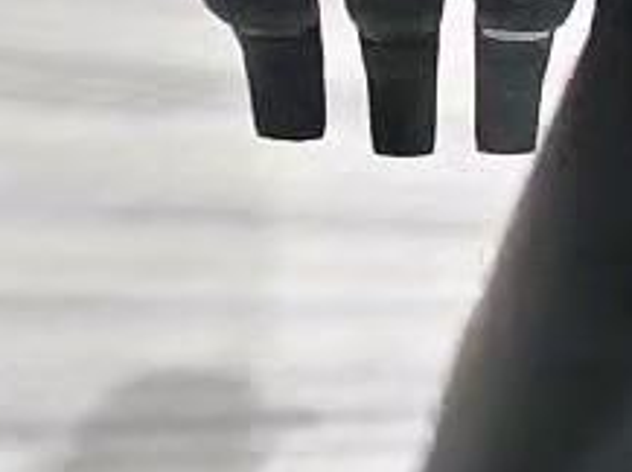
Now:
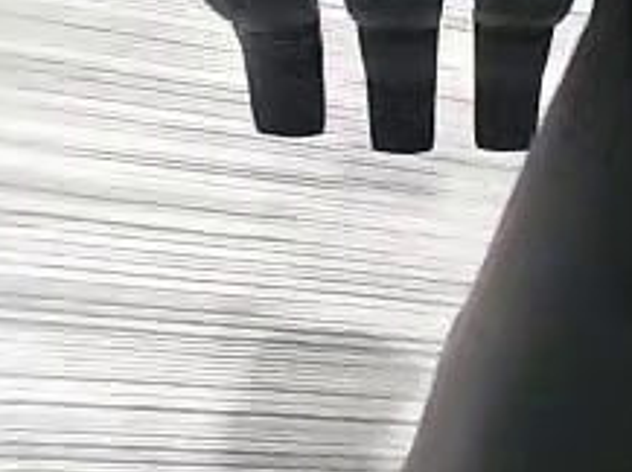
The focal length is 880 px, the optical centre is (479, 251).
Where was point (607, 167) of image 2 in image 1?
on the gripper
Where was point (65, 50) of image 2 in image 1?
out of view
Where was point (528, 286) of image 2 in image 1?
on the gripper
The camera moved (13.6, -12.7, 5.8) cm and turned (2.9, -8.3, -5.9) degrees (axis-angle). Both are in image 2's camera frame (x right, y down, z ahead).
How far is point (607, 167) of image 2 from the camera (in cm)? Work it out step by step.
Same point in image 1: it moves with the camera, so can't triangulate
Depth ≈ 5.8 cm
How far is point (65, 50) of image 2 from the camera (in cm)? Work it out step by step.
Same point in image 1: out of view, so can't triangulate
Depth ≈ 50.5 cm
